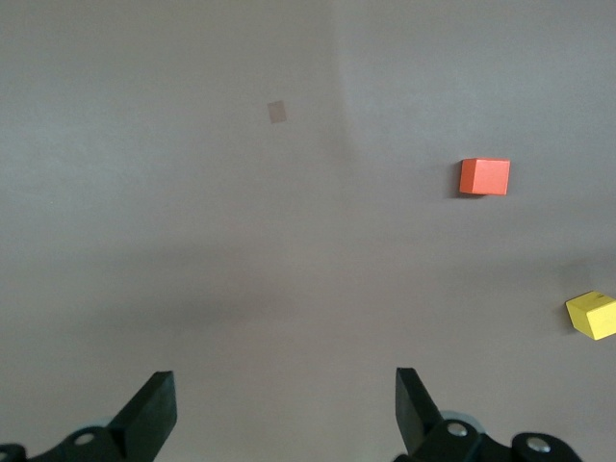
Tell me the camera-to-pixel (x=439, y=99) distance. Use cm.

The depth is 54.3 cm.

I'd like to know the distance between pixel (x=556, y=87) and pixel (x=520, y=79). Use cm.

Roughly 5.6 cm in a straight line.

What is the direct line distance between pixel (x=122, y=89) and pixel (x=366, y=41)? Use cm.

About 35.9 cm.

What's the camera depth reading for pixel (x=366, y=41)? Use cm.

53.0 cm from the camera.

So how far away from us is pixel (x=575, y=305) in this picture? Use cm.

57.5 cm or so.

